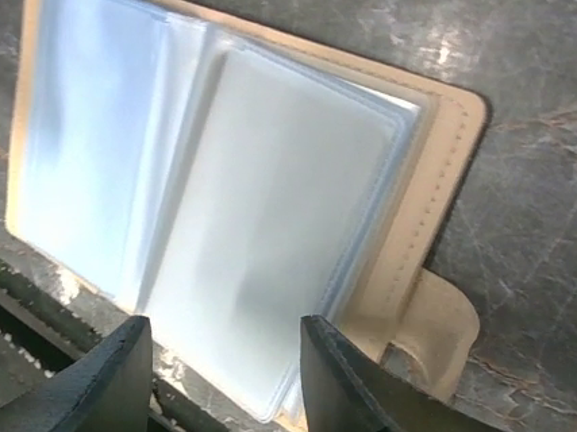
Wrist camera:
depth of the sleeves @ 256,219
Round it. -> 16 centimetres.
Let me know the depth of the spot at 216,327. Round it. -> 17 centimetres.
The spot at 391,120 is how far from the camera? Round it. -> 14 centimetres.
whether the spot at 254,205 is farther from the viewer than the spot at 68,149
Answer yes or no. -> No.
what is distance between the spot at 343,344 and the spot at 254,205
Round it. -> 5 centimetres.
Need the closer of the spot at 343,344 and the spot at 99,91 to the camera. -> The spot at 343,344.
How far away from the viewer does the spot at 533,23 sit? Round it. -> 12 centimetres.
